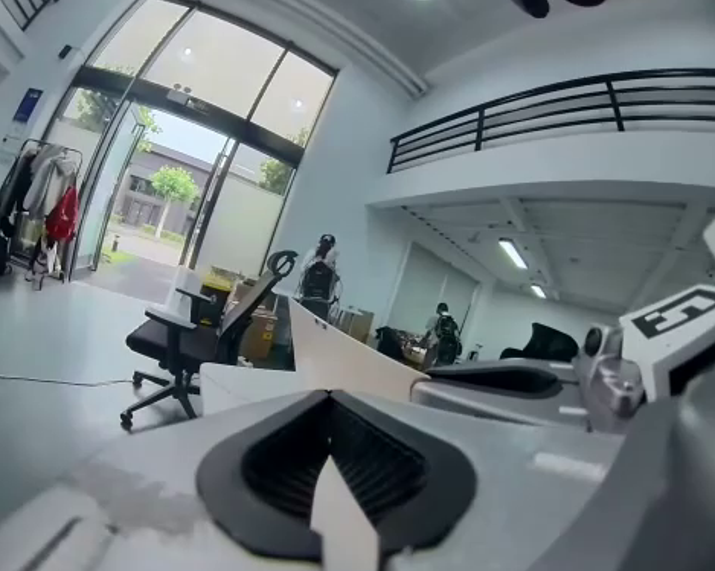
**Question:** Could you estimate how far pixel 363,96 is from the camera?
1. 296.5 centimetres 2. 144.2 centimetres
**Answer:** 1

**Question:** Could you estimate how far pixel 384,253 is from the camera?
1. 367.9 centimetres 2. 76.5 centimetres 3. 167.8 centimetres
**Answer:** 1

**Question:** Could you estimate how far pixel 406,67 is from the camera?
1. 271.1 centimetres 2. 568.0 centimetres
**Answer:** 1

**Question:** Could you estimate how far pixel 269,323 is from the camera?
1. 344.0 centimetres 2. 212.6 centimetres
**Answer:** 2

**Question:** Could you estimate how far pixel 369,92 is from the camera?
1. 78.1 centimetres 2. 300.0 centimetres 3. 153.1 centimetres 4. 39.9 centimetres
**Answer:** 2

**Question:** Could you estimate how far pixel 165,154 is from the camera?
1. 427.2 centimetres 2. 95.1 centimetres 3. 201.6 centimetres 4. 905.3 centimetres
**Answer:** 3

